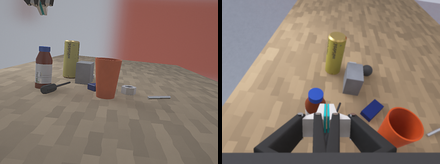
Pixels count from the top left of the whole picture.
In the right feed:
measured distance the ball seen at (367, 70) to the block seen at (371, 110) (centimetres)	14
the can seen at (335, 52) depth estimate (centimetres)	39
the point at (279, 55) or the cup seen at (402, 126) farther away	point at (279, 55)
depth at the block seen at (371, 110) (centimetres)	37
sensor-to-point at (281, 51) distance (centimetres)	52
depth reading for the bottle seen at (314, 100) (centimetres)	26
